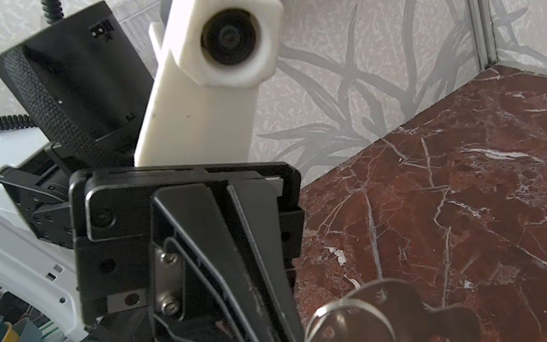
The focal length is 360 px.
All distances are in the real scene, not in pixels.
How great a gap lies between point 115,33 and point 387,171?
505 millimetres

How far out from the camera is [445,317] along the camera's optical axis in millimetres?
367

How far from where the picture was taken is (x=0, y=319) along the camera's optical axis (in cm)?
71.1

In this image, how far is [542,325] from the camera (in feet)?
1.018

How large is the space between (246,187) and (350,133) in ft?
2.182

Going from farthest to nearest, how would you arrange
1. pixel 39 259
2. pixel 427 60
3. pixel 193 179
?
pixel 427 60, pixel 39 259, pixel 193 179

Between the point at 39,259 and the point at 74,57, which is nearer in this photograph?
the point at 74,57

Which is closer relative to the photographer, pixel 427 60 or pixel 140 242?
pixel 140 242

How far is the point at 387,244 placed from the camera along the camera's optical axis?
0.489 metres

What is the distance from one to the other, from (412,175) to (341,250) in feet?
0.567

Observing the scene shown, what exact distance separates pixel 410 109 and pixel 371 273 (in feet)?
1.478

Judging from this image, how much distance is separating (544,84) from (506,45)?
167 mm

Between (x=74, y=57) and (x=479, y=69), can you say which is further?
(x=479, y=69)

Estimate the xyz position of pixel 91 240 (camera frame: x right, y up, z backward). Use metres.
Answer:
(-0.071, -0.026, -0.151)

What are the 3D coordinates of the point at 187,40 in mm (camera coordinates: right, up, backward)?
(-28, 40, -126)

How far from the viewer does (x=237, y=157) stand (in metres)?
0.179

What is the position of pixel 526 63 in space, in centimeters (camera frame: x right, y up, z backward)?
(50.6, 20.1, -67.8)

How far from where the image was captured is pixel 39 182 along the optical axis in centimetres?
25.7

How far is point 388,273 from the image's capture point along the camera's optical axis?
45.2 cm

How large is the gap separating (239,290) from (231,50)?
0.079m

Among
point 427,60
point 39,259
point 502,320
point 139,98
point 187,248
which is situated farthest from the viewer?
point 427,60

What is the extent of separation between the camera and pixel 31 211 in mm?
254

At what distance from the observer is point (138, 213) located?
144mm
